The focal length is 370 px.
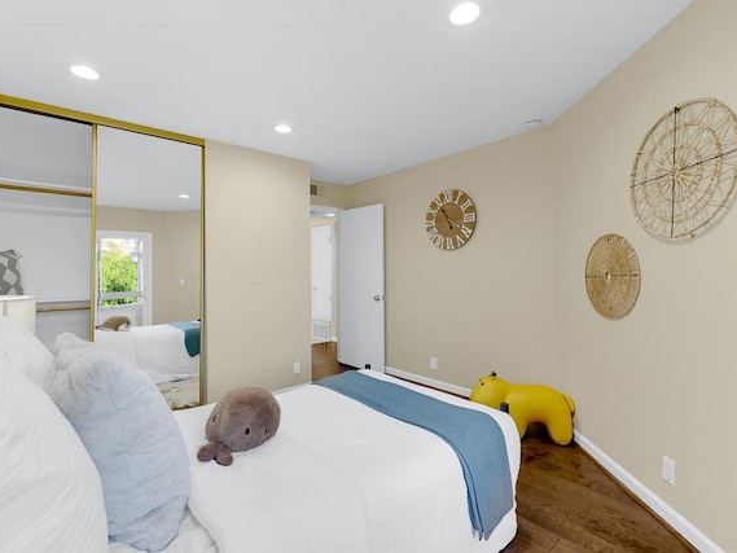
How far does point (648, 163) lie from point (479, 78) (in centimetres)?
110

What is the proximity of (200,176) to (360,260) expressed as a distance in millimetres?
2239

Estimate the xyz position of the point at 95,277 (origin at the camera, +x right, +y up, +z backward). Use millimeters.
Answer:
(-2133, -10, -2789)

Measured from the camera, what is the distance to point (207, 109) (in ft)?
8.86

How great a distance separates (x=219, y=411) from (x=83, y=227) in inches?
89.1

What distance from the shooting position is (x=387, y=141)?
11.5 feet

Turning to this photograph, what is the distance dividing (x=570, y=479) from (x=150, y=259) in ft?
11.6

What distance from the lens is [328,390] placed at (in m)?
2.26

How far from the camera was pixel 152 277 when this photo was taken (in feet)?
10.1

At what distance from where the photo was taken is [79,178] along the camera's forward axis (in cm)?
283

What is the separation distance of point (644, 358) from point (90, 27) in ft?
11.3

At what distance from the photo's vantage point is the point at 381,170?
4.45m

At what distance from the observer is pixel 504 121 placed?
308 centimetres

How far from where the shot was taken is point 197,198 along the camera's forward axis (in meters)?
3.26

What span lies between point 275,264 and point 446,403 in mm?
2315

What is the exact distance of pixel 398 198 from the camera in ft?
14.8

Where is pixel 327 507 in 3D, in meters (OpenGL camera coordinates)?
(-0.14, -0.75, -1.20)

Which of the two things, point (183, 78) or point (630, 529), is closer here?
point (630, 529)

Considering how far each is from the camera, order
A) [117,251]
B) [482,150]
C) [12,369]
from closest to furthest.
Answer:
[12,369]
[117,251]
[482,150]

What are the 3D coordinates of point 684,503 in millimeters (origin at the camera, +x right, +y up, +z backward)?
(1548, -1114, -1870)

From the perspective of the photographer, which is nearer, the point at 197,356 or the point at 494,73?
the point at 494,73

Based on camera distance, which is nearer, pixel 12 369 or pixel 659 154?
pixel 12 369

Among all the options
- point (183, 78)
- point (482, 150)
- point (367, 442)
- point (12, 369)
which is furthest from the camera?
point (482, 150)
